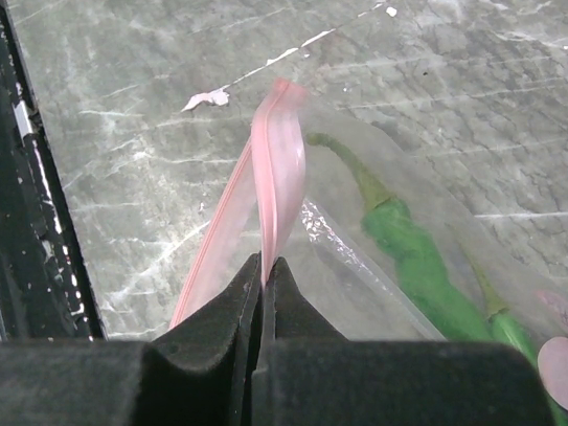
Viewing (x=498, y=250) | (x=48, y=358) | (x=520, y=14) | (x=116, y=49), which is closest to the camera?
(x=48, y=358)

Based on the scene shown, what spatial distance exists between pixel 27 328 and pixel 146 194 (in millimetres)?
119

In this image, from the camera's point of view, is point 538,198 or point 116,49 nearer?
point 538,198

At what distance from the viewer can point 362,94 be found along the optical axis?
28.5cm

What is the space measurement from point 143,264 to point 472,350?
0.925ft

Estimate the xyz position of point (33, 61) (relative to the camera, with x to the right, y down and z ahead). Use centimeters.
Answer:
(-19.4, -11.8, 34.9)

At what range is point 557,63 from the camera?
26.2cm

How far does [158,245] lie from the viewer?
294mm

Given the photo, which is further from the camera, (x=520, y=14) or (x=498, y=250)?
(x=520, y=14)

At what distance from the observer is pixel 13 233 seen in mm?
318

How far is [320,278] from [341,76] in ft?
0.423

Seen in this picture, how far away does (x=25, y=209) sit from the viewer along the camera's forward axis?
1.052 ft

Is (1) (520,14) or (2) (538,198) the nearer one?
(2) (538,198)

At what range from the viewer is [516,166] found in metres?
0.256

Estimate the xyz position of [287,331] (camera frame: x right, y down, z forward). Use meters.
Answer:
(0.001, 0.022, 0.085)

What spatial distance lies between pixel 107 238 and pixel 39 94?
0.131m

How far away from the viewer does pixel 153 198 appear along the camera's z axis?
30.2 centimetres

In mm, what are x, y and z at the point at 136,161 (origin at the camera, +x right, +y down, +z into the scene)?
(-101, -35, 311)

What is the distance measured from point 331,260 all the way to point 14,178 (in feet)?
0.783

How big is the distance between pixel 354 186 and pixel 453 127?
0.225 ft

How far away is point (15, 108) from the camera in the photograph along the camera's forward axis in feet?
1.122

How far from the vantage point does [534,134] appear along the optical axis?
0.257 metres

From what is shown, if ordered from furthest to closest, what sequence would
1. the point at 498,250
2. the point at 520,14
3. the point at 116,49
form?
the point at 116,49, the point at 520,14, the point at 498,250
